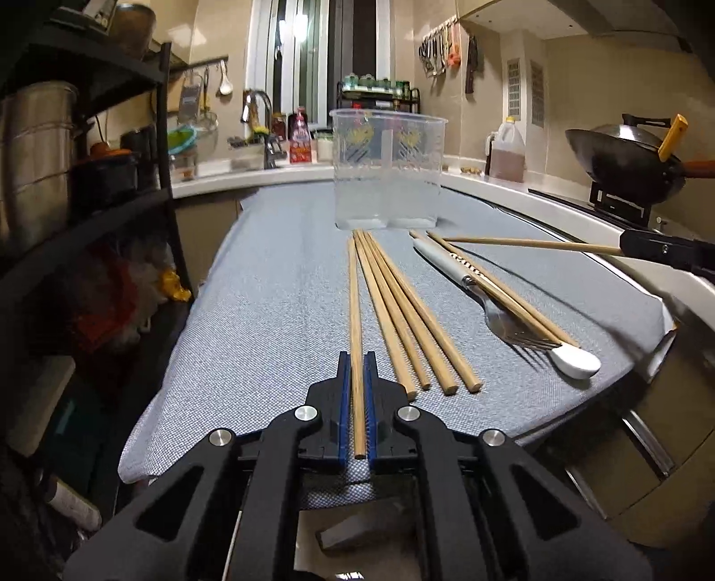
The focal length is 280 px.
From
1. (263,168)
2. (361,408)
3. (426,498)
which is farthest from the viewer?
(263,168)

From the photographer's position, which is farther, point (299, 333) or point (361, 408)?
point (299, 333)

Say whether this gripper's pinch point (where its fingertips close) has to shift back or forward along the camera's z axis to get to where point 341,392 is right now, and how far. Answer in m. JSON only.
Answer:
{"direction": "back", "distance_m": 0.040}

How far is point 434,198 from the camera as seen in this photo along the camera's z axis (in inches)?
14.14

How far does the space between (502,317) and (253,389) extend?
0.520 feet

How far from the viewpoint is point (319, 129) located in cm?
124.6

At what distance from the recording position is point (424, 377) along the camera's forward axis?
0.12 m

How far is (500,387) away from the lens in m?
0.12

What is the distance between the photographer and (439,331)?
15.6 centimetres

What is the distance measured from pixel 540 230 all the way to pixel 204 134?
1.42 meters

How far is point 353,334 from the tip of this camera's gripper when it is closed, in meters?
0.03

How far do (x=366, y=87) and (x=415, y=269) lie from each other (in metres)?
1.21

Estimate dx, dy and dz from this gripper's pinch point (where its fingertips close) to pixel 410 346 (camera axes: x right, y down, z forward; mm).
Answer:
(28, -5, 15)

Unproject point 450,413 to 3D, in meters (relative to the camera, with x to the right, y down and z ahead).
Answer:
(0.040, 0.053, 0.105)

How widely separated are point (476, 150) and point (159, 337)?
128.4cm

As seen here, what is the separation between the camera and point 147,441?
7.8 cm

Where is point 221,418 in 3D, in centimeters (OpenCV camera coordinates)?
(-5.8, 5.4, 9.7)

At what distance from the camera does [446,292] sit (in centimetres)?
20.3

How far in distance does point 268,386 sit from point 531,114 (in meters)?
1.21

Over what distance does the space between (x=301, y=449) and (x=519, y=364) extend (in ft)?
0.41

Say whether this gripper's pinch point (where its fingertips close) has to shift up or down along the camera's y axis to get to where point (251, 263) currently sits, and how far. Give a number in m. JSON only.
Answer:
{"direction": "up", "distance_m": 0.060}

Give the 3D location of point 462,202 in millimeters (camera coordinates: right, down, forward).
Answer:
(223, -190, 538)

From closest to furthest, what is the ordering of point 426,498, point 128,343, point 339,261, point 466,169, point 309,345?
1. point 426,498
2. point 309,345
3. point 339,261
4. point 128,343
5. point 466,169

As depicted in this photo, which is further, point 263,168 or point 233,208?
point 263,168

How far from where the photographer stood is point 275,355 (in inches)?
5.37

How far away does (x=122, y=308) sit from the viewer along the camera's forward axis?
48.3cm

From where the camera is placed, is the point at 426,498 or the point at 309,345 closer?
the point at 426,498
